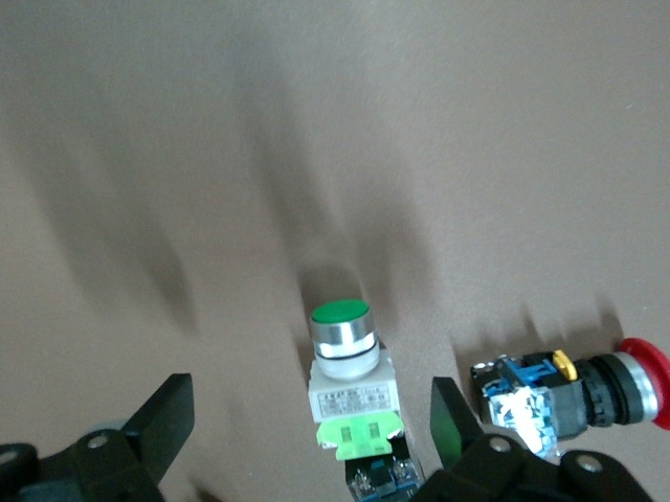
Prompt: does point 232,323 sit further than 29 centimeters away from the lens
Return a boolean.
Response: False

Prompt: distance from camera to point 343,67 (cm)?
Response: About 16.4 centimeters

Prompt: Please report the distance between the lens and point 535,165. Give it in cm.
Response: About 17.1 centimeters

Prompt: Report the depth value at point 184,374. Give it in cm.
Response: About 16.1 centimeters

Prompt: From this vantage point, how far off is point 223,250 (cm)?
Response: About 17.7 centimeters

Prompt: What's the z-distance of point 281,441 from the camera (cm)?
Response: About 19.6 centimeters

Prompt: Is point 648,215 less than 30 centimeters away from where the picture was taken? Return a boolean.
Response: True

